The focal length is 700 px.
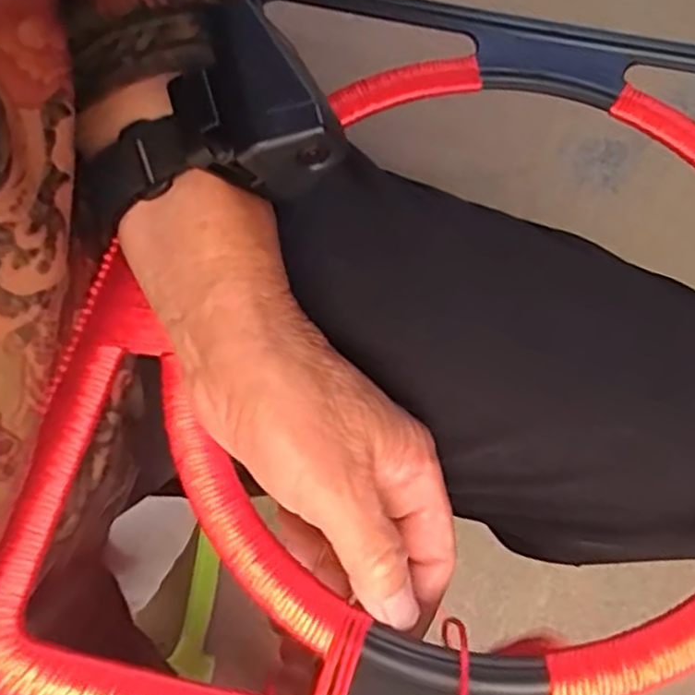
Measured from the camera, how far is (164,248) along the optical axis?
26.2cm

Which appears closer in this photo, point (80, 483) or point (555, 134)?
point (80, 483)

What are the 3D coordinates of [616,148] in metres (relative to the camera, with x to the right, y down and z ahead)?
(0.352, -0.262, 0.858)

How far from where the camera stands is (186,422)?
0.934ft

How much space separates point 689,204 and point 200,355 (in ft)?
2.503

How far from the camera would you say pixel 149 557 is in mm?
444

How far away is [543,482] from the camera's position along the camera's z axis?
0.286m

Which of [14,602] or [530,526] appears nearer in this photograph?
[14,602]

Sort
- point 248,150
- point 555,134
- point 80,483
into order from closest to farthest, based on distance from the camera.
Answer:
point 248,150 → point 80,483 → point 555,134

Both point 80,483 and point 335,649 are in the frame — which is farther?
point 80,483

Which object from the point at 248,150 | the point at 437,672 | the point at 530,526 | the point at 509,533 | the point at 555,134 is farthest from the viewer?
the point at 555,134

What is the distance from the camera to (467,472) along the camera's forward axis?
29.6cm

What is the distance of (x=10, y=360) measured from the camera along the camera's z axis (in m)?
0.239

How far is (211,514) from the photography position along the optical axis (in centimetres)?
27.7

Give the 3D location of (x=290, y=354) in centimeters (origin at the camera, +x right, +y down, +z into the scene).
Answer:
(-1.8, 0.1, 24.2)

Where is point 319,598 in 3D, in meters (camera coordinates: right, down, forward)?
(-0.008, 0.088, 0.262)

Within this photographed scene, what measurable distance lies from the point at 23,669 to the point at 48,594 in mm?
39

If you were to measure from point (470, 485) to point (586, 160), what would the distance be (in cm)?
67.3

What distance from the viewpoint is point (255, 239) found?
25.4cm

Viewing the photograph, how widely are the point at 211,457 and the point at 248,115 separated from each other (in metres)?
0.129

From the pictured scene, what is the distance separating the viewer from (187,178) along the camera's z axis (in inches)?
9.94

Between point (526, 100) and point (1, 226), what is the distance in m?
0.760

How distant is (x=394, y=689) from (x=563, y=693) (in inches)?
2.25
